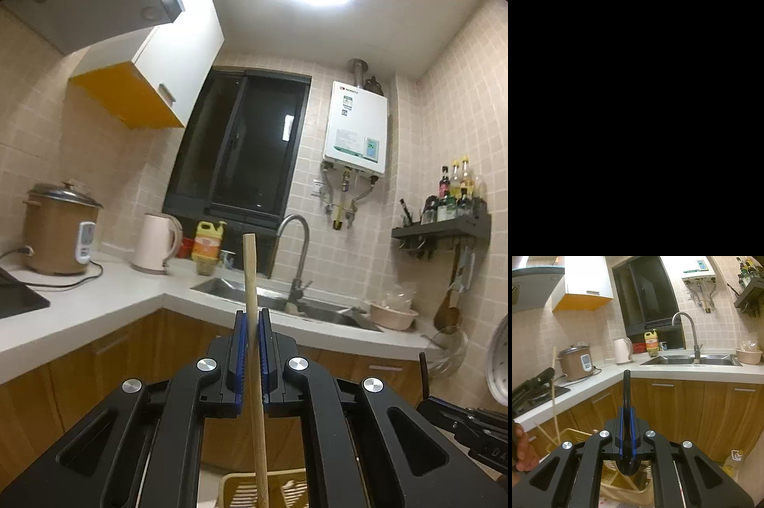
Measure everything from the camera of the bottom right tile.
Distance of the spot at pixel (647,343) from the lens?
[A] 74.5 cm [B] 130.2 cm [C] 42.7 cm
[B]
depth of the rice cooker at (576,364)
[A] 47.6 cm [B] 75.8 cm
[B]
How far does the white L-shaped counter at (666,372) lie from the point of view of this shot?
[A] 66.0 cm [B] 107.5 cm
[A]
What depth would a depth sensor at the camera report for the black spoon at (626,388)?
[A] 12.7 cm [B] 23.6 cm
[A]
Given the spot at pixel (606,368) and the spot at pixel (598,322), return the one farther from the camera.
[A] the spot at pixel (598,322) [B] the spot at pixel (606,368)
[A]
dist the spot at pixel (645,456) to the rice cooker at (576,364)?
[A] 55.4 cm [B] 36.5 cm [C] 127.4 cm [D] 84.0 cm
[D]
